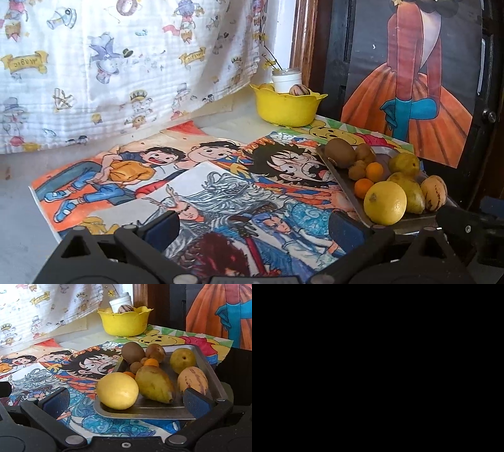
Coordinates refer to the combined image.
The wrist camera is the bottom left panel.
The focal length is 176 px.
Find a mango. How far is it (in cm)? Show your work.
Position in the image: (154, 383)
Opposite edges: (151, 400), (158, 366)
Apparent size = √((158 − 151)² + (400 − 366)²) = 35 px
True size ≈ 5.2 cm
Distance from the camera = focal length × true size ÷ apparent size = 176 × 5.2 ÷ 35 = 26.1 cm
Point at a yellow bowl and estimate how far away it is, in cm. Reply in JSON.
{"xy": [124, 322], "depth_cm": 60.3}
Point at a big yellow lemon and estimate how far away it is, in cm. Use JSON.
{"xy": [118, 390], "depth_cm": 23.7}
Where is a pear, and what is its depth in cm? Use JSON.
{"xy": [182, 360], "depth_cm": 31.2}
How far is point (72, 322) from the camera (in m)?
0.643
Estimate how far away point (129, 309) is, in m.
0.581
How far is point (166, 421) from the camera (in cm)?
21.3
